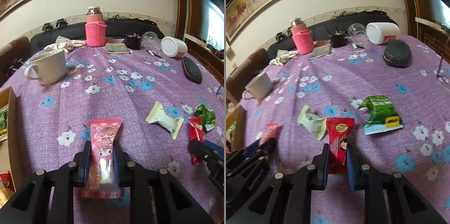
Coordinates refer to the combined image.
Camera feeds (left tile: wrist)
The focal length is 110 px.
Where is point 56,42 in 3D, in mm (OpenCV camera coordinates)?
(-257, -343, 379)

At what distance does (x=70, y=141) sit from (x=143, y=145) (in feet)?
0.308

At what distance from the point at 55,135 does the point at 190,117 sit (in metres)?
0.227

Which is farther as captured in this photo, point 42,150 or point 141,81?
point 141,81

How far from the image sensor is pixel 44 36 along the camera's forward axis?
89.3 cm

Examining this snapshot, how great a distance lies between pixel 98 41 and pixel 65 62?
0.230 metres

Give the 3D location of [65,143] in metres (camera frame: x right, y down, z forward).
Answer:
(-0.061, 0.042, 0.125)

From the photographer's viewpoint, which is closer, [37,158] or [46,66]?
[37,158]

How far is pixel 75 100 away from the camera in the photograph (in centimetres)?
17.1

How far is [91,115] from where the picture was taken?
153 mm

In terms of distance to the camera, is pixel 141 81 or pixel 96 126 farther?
pixel 141 81

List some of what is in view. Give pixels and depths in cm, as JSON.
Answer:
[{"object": "grey mug", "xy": [49, 68], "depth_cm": 17.2}, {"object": "white wrapper", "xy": [164, 120], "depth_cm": 13.3}, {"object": "cardboard box", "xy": [11, 110], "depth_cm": 13.0}]

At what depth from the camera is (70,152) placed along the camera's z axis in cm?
11.8

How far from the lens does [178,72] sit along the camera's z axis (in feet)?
0.855

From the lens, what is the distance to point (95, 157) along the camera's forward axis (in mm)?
102

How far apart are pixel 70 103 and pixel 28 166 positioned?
12.3 centimetres

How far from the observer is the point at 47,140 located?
0.125 m

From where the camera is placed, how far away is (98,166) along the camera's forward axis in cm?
9.7
